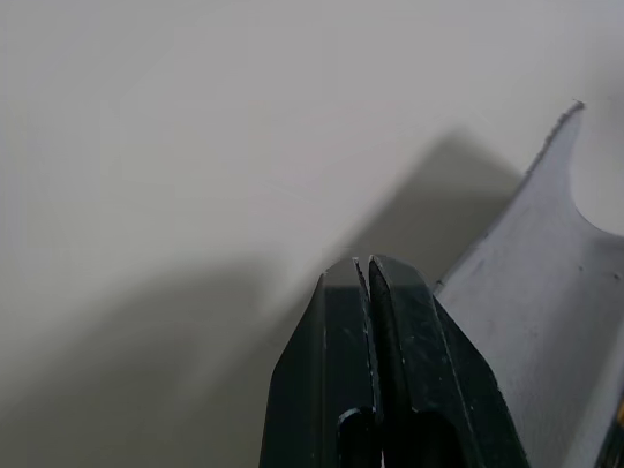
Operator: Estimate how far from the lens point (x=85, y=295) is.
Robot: 11.1 centimetres
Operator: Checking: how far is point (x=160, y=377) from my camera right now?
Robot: 10.8 centimetres
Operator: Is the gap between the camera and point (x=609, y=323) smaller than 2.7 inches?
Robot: no
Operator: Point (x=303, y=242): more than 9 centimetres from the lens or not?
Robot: yes
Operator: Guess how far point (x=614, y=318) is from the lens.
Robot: 14.3 centimetres
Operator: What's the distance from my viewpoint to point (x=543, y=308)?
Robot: 13.6 centimetres
